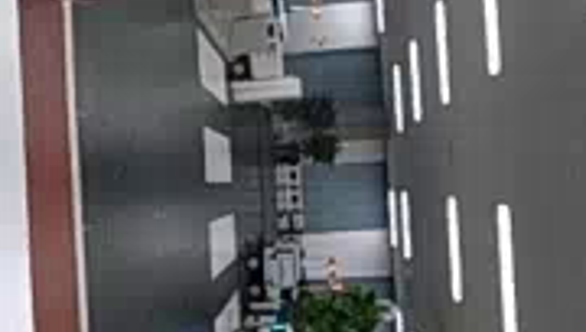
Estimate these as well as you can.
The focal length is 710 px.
viewer distance to the point at column 83, row 320 ... 3.18 meters
direct distance the point at column 561, row 157–the point at column 83, row 320 ... 3.41 meters
camera-to-point at column 561, row 157 distance ... 5.00 meters
the point at column 314, row 34 z-depth ... 10.33 meters
the point at column 310, row 183 depth from viewpoint ... 11.06 meters
direct distance the point at column 69, row 154–the point at column 314, row 34 ... 7.54 meters
